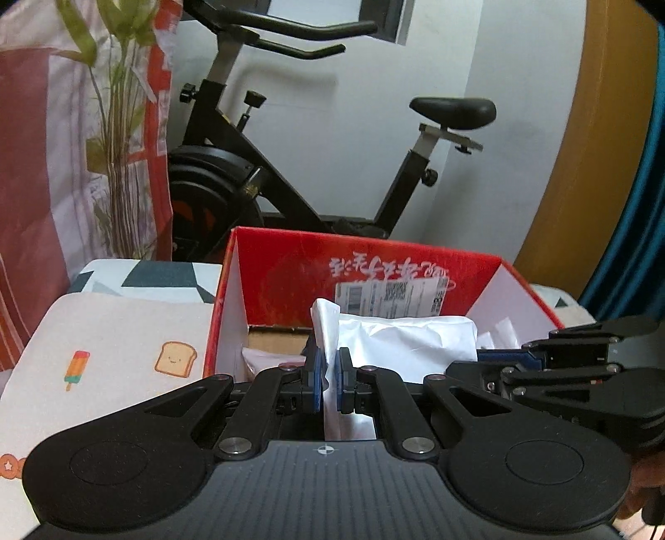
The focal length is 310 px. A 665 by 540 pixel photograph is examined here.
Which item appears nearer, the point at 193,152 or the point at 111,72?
the point at 111,72

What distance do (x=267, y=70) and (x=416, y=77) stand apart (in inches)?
19.99

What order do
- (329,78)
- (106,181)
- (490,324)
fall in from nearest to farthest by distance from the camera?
(490,324) < (106,181) < (329,78)

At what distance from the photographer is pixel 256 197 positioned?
78.2cm

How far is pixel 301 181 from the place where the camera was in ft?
3.48

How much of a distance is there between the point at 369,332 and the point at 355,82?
0.99 m

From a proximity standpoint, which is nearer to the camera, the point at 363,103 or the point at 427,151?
the point at 427,151

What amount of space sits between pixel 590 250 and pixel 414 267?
71.8 centimetres

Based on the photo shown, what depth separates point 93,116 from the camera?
29.6cm

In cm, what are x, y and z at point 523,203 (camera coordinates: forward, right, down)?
(68.2, 51.7, -20.1)

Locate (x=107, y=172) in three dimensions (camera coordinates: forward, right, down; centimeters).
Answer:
(38.0, -34.7, -17.0)

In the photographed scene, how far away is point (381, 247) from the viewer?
295 mm

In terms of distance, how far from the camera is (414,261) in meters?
0.31

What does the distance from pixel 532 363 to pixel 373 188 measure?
3.367 feet

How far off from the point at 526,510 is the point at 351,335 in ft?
0.47

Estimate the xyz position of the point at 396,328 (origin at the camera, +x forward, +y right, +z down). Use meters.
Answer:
(0.186, 0.043, 0.030)

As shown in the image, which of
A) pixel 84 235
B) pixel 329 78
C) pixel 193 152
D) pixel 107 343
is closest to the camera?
pixel 107 343

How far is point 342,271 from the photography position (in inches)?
11.87

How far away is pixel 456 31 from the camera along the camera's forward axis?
2.531ft

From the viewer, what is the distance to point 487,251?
833 millimetres

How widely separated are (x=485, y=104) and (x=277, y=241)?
2.366 feet

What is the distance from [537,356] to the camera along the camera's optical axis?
0.508 feet

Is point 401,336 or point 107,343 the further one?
point 107,343
